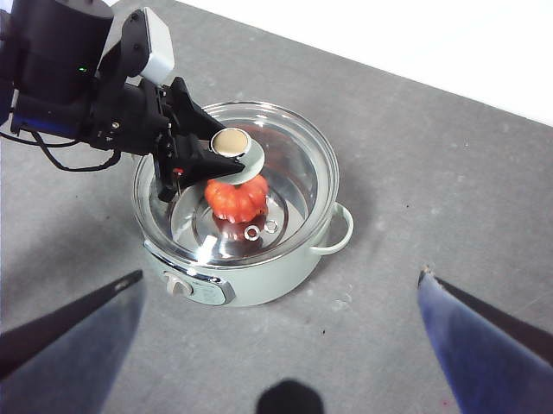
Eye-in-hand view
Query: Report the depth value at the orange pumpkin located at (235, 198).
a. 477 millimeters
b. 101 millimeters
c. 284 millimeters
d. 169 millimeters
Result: a
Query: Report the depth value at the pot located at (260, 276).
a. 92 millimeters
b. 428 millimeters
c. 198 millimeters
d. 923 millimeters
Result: b
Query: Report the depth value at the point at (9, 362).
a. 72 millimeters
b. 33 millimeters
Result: a
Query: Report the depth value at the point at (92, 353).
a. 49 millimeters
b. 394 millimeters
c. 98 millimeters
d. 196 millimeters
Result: c
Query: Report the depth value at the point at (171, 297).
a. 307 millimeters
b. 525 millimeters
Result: b
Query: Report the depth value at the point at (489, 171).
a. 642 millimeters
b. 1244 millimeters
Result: a
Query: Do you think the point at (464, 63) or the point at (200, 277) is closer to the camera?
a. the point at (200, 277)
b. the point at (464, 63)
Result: a
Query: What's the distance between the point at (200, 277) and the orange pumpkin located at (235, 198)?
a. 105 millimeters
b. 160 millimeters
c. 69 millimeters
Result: a
